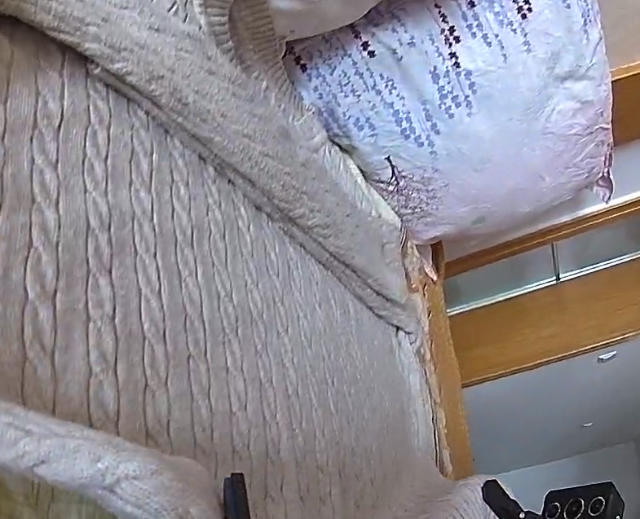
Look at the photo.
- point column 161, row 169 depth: 239 millimeters
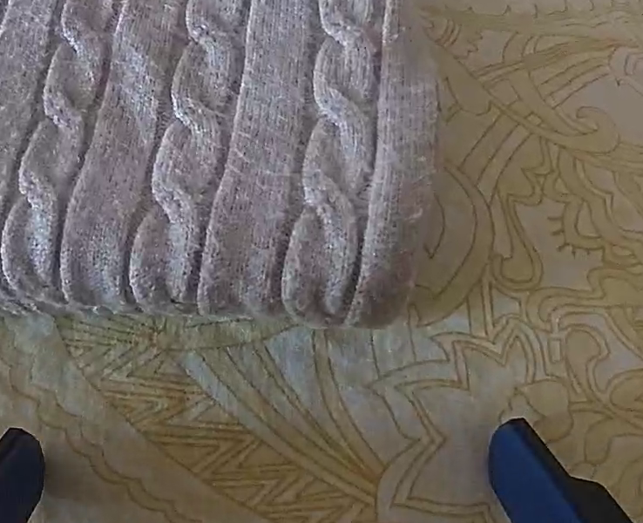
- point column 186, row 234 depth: 91 millimeters
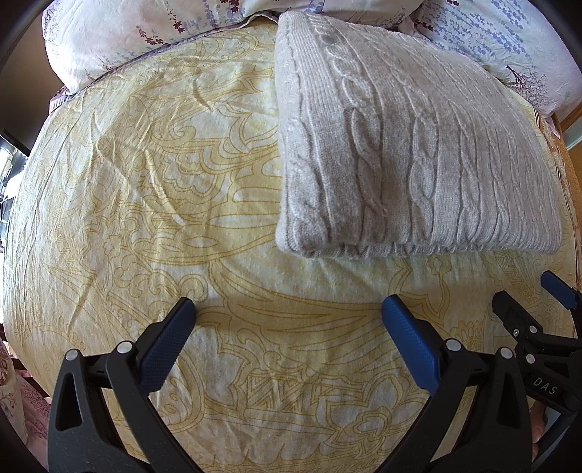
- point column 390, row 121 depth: 75 millimeters
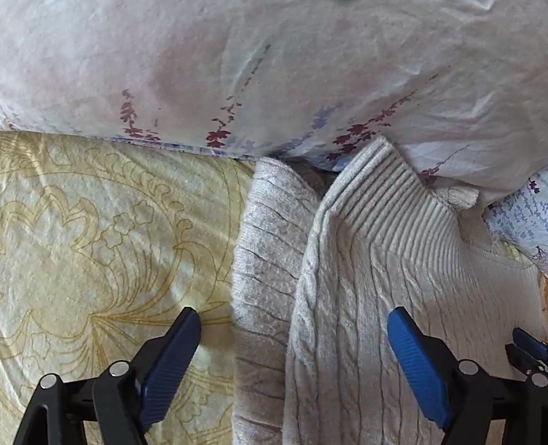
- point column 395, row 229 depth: 166 millimeters
